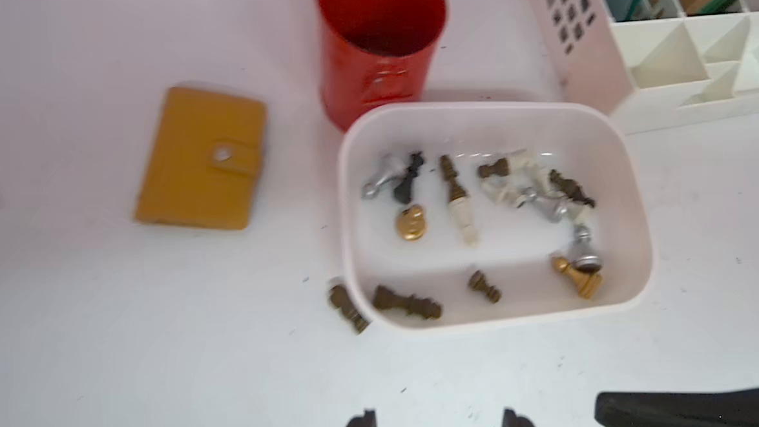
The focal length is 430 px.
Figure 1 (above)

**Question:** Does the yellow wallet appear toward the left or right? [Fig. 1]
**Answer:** left

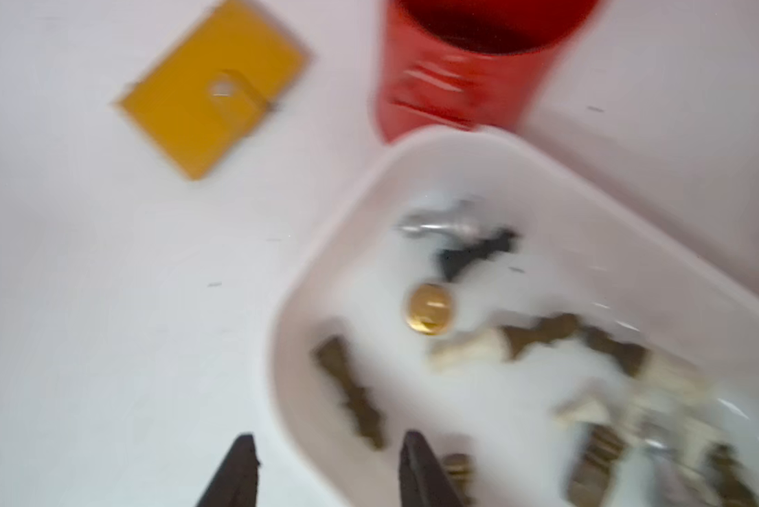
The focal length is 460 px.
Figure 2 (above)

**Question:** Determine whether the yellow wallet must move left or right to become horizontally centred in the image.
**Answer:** right

